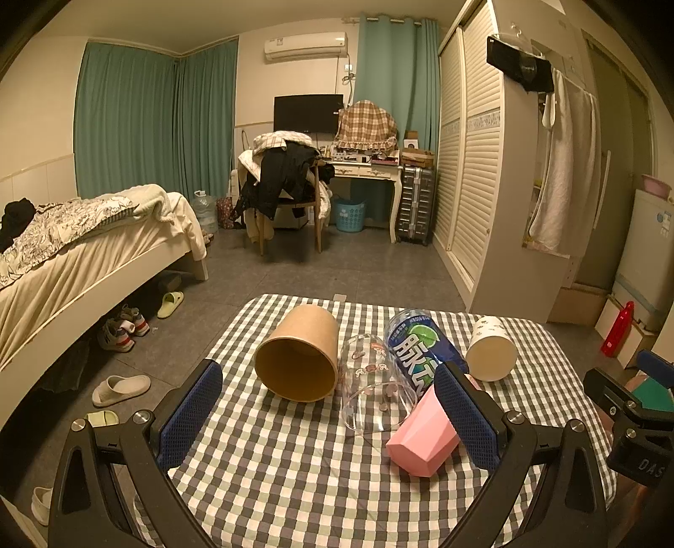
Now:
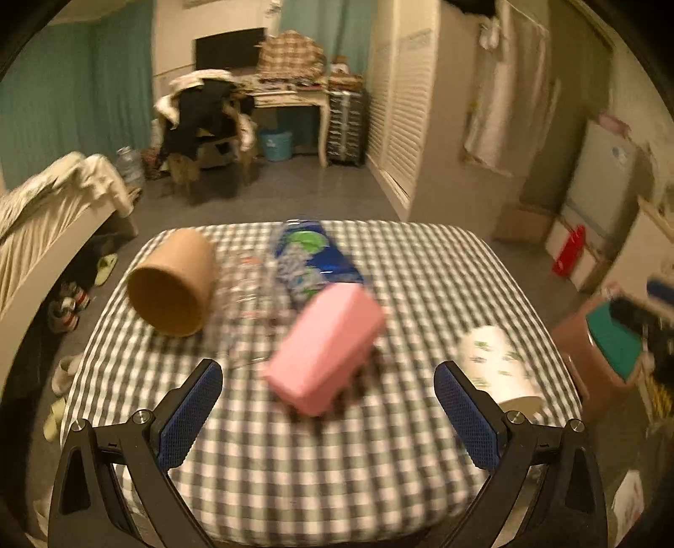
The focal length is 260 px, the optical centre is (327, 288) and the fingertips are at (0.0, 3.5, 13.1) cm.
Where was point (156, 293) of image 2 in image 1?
[286, 361]
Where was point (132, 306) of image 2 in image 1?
[246, 365]
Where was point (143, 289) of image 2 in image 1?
[274, 357]
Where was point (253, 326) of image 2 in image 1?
[367, 401]
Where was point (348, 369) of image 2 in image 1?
[456, 440]
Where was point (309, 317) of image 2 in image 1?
[431, 400]
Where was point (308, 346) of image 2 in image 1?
[434, 421]
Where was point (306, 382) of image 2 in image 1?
[431, 452]
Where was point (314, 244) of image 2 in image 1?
[429, 338]
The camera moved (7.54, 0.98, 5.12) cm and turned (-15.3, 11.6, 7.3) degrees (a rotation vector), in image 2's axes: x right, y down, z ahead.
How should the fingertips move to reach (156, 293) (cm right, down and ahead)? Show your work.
In image 1: (286, 361)
Lens distortion: too large to triangulate
Depth by eye ≈ 24.4 cm
Right of the camera ≈ -19.1 cm
Down from the camera ≈ 0.5 cm
From the fingertips = (right, down, depth) - fingertips = (-19.1, 0.5, 24.4) - (0.0, 3.5, 13.1) = (-19.1, -3.0, 11.3) cm
Would the fingertips close on that exact spot? no
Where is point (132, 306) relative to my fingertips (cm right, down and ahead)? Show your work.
In image 1: (246, 365)
Lens distortion: too large to triangulate
Depth by eye ≈ 21.0 cm
Right of the camera ≈ -19.9 cm
Down from the camera ≈ 1.8 cm
From the fingertips = (right, down, depth) - fingertips = (-19.9, 1.8, 21.0) - (0.0, 3.5, 13.1) = (-19.9, -1.7, 7.9) cm
Would the fingertips close on that exact spot? no
